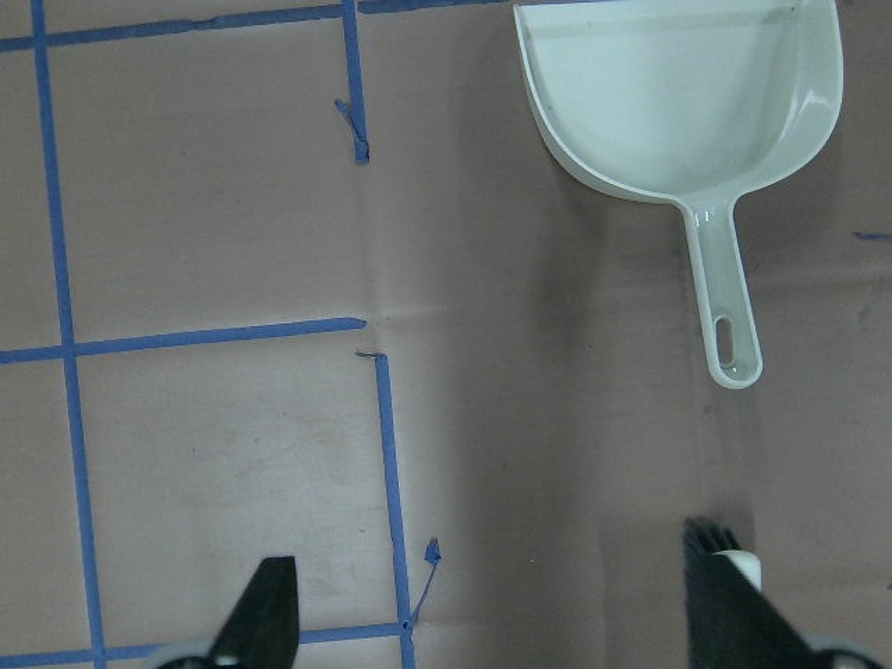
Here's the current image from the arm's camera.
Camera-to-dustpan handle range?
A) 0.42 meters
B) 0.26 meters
A
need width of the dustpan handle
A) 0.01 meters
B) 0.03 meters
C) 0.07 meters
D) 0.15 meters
B
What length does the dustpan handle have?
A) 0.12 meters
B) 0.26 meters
A
